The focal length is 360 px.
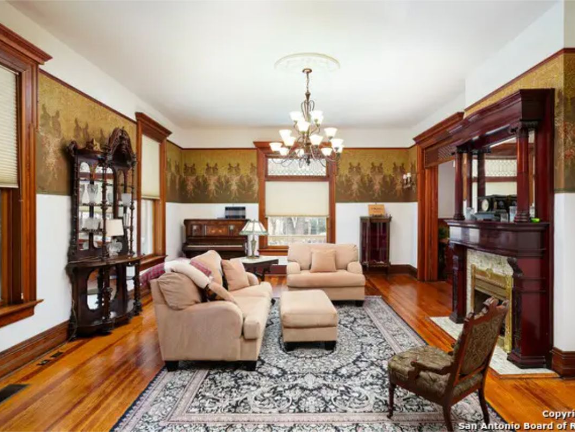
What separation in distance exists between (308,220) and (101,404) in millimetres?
5655

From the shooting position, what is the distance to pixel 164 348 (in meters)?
3.21

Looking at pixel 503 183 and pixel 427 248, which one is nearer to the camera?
pixel 503 183

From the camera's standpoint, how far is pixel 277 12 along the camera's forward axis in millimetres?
3197

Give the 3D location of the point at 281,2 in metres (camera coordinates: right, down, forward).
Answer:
(-0.05, -1.80, 3.05)

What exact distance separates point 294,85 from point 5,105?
10.5 feet

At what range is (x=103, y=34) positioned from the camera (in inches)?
144

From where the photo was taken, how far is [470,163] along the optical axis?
4387mm

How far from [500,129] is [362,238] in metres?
4.19

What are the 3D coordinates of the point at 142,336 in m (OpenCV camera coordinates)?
(-1.62, 1.35, 4.11)

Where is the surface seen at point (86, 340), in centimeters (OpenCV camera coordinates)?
(-217, 135, 399)

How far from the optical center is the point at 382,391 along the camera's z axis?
9.29 ft

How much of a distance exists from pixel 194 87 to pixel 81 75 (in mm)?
1431

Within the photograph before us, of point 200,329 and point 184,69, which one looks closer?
point 200,329

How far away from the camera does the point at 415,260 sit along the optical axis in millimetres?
7391

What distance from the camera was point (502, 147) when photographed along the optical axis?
3.82 metres

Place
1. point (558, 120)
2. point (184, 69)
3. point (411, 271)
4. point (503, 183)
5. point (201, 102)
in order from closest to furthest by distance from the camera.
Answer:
point (558, 120) → point (503, 183) → point (184, 69) → point (201, 102) → point (411, 271)

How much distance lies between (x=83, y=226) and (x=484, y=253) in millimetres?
4535

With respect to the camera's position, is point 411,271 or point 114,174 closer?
point 114,174

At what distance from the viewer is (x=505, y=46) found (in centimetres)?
375

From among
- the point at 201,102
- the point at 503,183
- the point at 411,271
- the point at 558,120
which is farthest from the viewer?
the point at 411,271

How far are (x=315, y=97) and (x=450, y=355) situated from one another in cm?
415

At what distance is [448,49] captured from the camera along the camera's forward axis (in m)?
3.85
